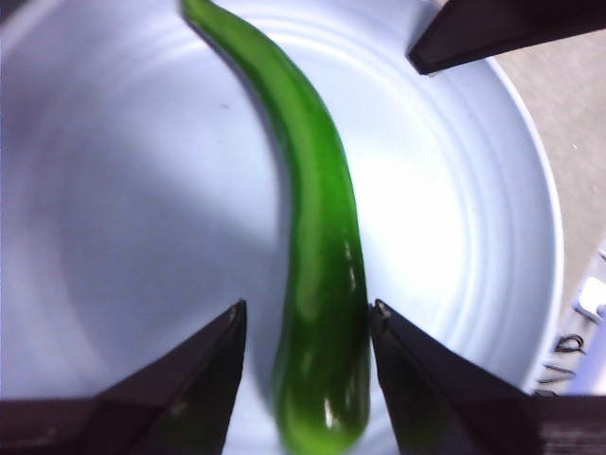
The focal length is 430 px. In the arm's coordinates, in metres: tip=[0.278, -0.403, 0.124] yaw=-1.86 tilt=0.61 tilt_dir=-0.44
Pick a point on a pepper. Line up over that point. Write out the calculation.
Pepper: at (317, 275)
Where the gripper would land: (303, 318)
Error right in the image ~ 0.005 m
Error up in the image ~ 0.016 m
Image right, in the arm's axes = (cos(yaw), sin(yaw)) = (cos(-1.86), sin(-1.86)) = (-0.285, -0.958)
Image up, in the arm's axes = (-sin(yaw), cos(yaw)) = (0.958, -0.285)
Move = error right * image right + error up * image up = 0.005 * (-0.285, -0.958) + 0.016 * (0.958, -0.285) = (0.014, -0.009) m
Target = tip + move = (0.278, -0.403) + (0.014, -0.009) = (0.292, -0.412) m
Distance to move = sqrt(0.014**2 + (-0.009)**2) = 0.017 m
Lined up already (within 0.02 m)? 0.017 < 0.02, so yes
